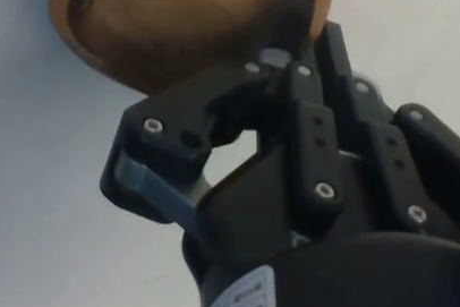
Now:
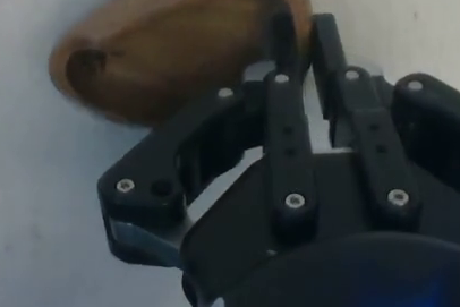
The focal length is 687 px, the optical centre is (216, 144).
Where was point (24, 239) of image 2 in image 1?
out of view
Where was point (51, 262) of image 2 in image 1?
out of view
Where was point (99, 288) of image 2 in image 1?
out of view
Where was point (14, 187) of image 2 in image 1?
out of view
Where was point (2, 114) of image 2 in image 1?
out of view
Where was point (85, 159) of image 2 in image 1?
out of view
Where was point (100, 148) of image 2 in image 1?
out of view
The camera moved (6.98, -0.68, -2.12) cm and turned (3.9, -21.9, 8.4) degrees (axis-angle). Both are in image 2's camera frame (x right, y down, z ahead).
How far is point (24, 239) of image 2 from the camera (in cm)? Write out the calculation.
In image 1: out of view, so can't triangulate
Estimated depth ≈ 34.0 cm
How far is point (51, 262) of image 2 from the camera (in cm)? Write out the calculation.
In image 1: out of view, so can't triangulate
Estimated depth ≈ 35.2 cm
